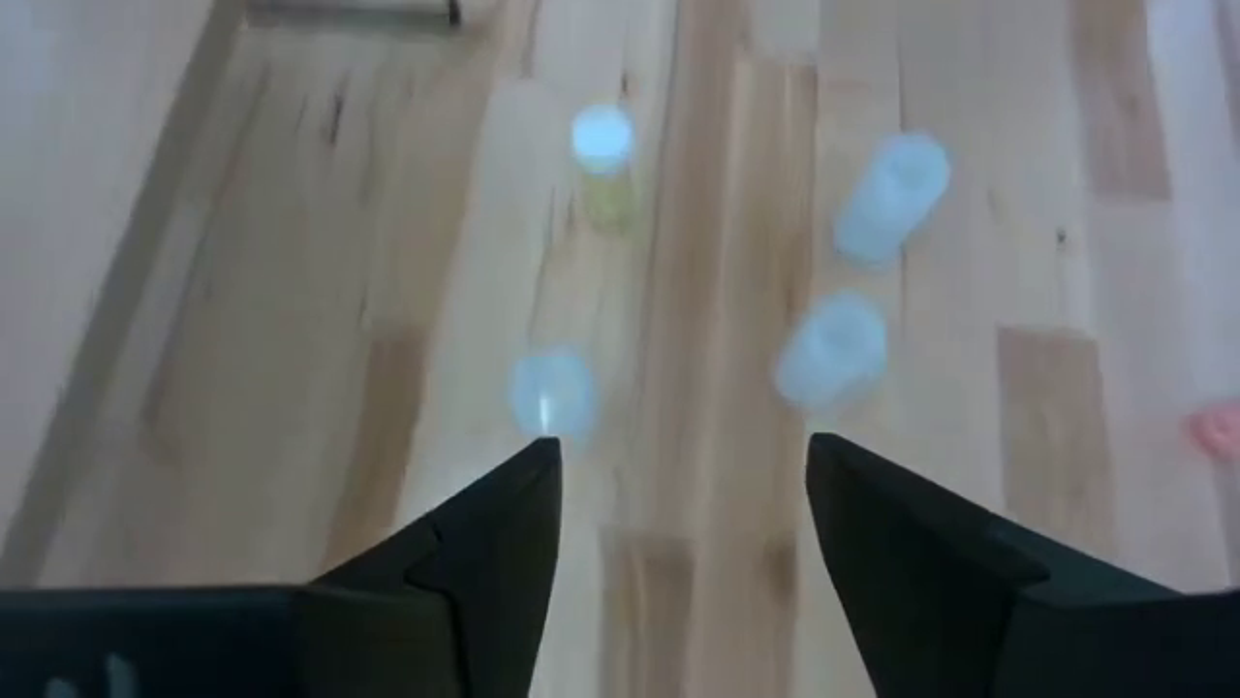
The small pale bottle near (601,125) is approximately 22 mm in width.
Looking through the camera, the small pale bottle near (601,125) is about 260 mm away.
